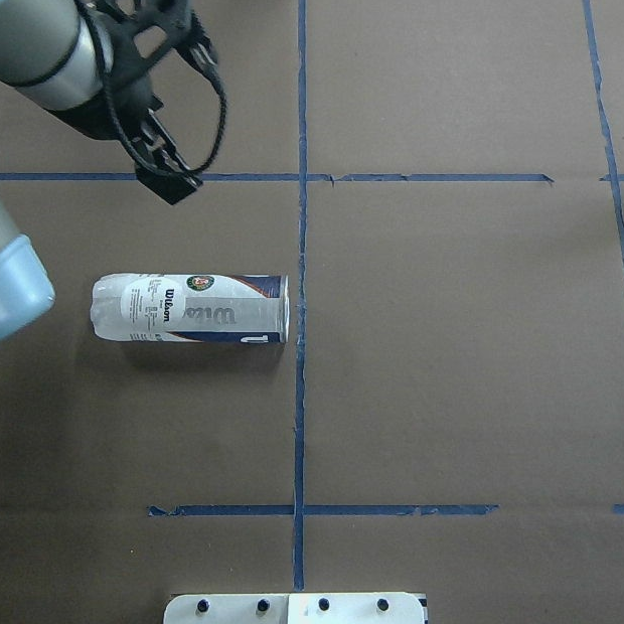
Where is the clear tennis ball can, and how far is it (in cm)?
(126, 306), 76.2 cm
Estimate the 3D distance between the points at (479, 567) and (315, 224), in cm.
42.7
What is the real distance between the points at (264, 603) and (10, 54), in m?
0.56
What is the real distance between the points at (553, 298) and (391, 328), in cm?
20.0
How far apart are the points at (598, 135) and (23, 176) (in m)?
0.75
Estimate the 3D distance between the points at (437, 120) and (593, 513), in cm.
50.9
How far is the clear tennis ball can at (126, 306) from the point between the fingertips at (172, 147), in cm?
19.3
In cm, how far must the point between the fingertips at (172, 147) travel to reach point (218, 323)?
21.1
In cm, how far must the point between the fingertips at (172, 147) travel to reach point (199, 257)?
21.3
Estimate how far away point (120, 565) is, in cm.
73.6
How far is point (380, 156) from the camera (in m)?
0.91
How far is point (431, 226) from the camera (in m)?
0.88
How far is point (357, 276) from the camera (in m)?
0.85
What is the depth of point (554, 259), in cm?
86.2
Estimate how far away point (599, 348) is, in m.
0.82
